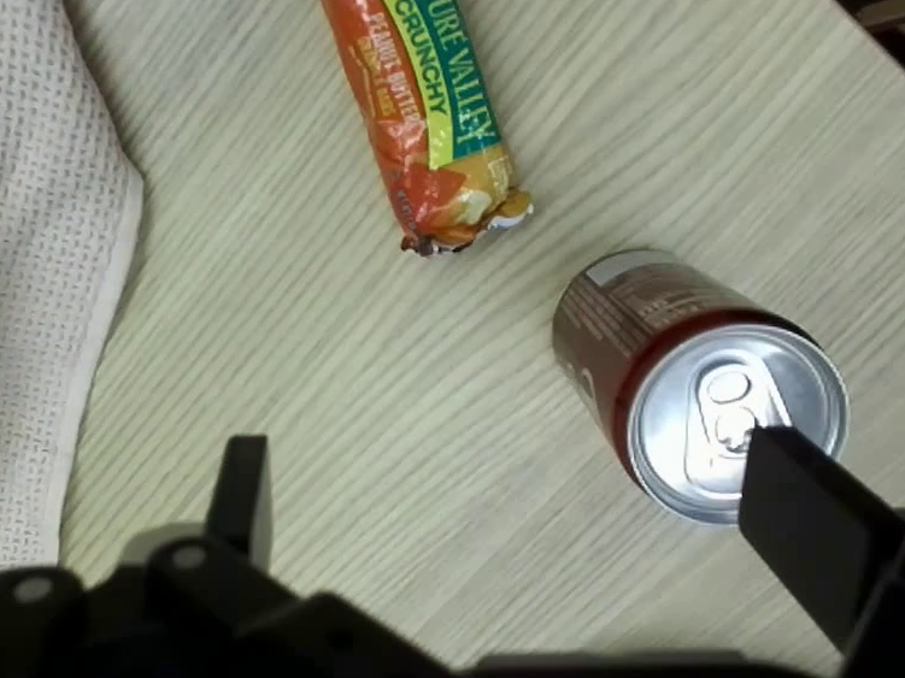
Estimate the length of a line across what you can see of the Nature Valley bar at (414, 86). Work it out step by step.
True span ≈ 3.9 cm
Edges: (358, 105), (478, 65)
Apparent span = √((478 - 358)² + (105 - 65)²) = 126 px
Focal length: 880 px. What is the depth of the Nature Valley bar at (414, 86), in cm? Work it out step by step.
Depth = focal length · true span / apparent span = 880 · 3.9 / 126 = 27.2 cm
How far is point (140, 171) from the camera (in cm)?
31.2
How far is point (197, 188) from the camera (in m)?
0.313
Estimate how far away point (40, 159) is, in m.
0.293
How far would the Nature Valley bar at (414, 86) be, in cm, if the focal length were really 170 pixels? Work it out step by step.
Depth = focal length · true span / apparent span = 170 · 3.9 / 126 = 5.3 cm
